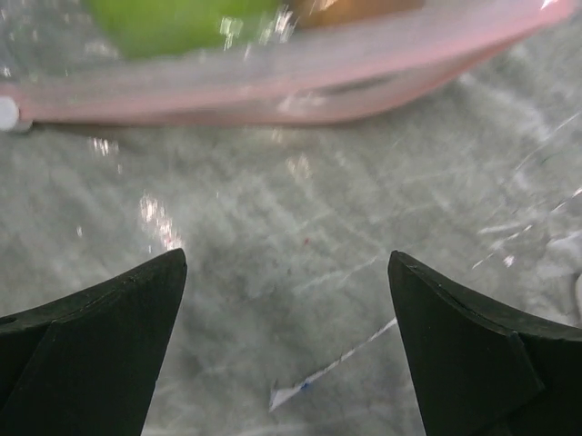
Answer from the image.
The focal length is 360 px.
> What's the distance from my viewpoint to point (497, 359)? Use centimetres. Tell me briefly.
6.8 cm from the camera.
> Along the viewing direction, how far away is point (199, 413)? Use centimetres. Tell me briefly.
Approximately 17.5 cm.
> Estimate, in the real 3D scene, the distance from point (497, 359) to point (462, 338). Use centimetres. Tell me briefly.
About 1.5 cm apart.
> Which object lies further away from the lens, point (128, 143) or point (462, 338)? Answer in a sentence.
Point (128, 143), it's more distant.
